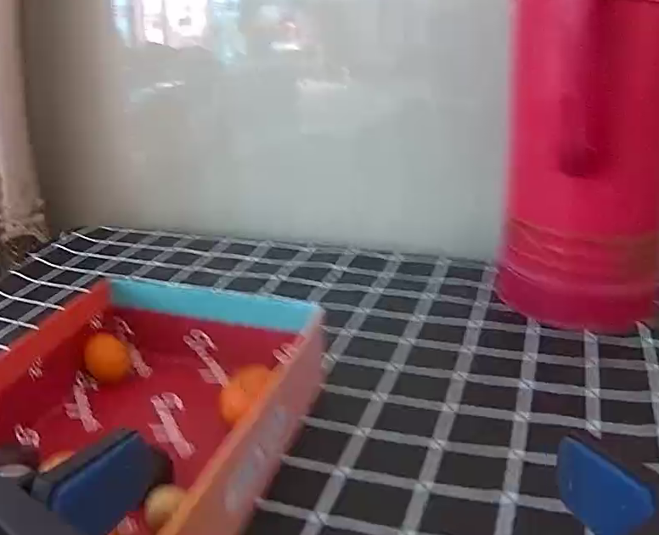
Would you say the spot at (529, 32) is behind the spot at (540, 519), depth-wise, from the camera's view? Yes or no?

Yes

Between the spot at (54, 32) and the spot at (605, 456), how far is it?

78.6 cm

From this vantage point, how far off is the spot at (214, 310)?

41.6 cm

